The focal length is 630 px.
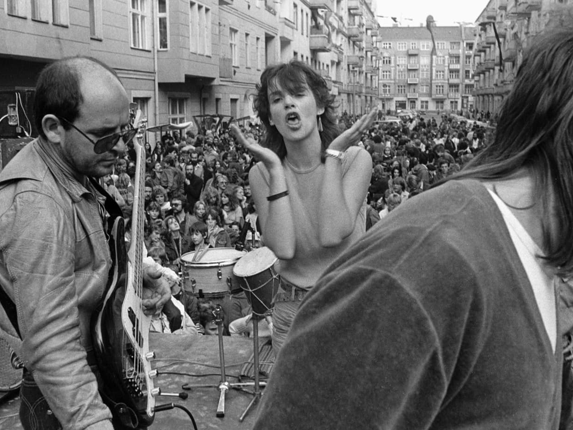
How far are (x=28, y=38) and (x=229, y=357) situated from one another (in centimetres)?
1261

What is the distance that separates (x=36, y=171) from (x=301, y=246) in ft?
4.65

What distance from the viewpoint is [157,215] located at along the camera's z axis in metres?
9.21

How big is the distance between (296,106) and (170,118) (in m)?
21.1

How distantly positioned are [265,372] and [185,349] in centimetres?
102

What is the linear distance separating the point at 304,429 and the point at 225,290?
5508 millimetres

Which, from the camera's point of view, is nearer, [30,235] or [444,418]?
[444,418]

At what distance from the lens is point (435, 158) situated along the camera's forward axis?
54.2 ft

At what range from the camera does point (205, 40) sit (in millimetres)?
25311

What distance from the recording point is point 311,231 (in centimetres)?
297

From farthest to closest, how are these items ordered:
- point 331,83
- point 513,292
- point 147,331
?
1. point 331,83
2. point 147,331
3. point 513,292

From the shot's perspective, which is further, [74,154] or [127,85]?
[127,85]

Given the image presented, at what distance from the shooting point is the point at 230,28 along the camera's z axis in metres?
29.2

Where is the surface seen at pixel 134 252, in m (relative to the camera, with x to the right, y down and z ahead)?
(-0.53, 0.13, 2.19)

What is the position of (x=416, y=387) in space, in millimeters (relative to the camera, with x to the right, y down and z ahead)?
(163, 216, 786)

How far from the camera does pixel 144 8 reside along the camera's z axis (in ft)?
71.0

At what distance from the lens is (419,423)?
0.81m

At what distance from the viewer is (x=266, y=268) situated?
406 centimetres

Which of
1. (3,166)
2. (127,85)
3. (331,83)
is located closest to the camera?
(3,166)

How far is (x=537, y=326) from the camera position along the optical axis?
841mm

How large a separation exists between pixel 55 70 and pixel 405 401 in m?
1.68

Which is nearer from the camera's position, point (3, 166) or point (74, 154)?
point (74, 154)

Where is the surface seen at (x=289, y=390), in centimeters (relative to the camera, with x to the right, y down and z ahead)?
(0, 23, 82)
